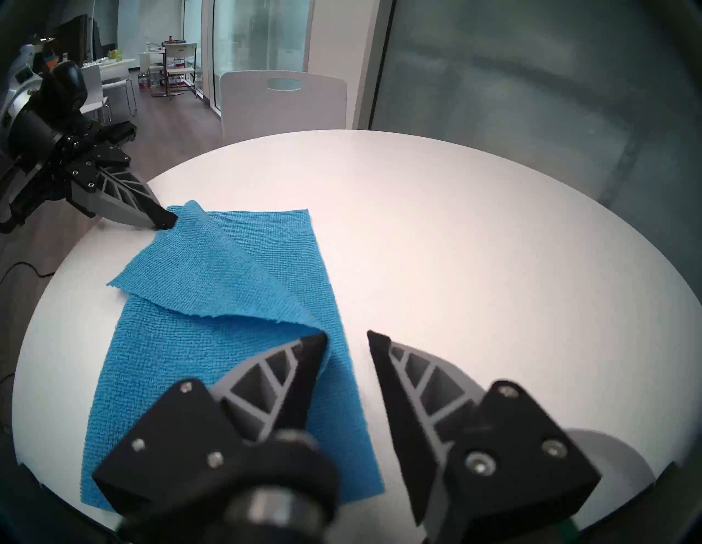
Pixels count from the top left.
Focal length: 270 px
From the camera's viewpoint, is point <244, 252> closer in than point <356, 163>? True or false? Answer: true
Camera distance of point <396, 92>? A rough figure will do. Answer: Point <396, 92> sits about 39 inches away.
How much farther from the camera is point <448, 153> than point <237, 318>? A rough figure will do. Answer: Depth difference is 14 inches.
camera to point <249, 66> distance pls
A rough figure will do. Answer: Its depth is about 86 inches.
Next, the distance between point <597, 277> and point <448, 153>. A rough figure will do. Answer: Looks like 14 inches.
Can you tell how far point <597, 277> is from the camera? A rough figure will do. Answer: 11 inches.
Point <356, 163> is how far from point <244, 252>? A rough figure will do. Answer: About 10 inches apart.
